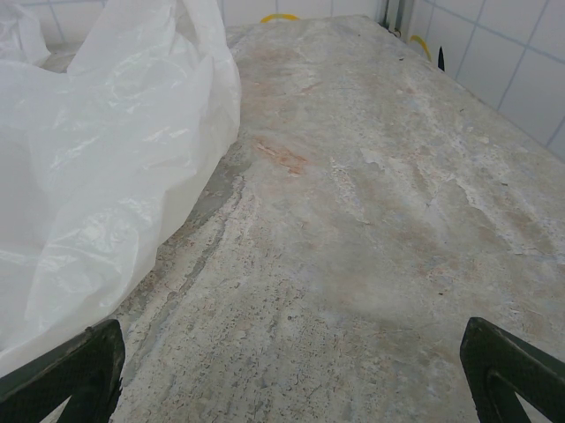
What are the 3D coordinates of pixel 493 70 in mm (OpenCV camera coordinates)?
(217, -148, 358)

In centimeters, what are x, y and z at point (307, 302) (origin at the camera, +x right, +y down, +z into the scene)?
(1.0, 4.1, 15.6)

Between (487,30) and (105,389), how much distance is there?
0.44 m

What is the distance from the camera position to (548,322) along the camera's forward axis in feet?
0.48

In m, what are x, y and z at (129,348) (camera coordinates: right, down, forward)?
(-0.065, 0.057, 0.143)

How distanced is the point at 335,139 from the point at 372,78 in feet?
0.37

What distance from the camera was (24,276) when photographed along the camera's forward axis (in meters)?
0.17

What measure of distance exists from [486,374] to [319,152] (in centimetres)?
17.9

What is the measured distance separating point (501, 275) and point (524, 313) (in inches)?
0.79

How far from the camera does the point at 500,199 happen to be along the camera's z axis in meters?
0.20

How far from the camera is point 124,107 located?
0.632ft

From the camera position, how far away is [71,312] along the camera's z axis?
0.414 feet

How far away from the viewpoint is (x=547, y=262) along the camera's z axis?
6.68 inches

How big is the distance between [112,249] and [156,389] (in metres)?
0.06

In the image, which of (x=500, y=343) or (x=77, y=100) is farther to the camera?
(x=77, y=100)

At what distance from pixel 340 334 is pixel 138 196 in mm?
105

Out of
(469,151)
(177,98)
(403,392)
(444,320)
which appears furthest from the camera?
(469,151)

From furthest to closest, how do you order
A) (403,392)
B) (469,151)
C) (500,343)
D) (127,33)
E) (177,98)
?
1. (469,151)
2. (127,33)
3. (177,98)
4. (403,392)
5. (500,343)

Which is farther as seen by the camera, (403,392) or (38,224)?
(38,224)

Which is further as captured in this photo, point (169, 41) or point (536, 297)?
point (169, 41)

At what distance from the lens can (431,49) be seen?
45.6 cm

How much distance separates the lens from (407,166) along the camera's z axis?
0.745 ft

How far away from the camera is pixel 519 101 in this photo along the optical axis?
0.33m
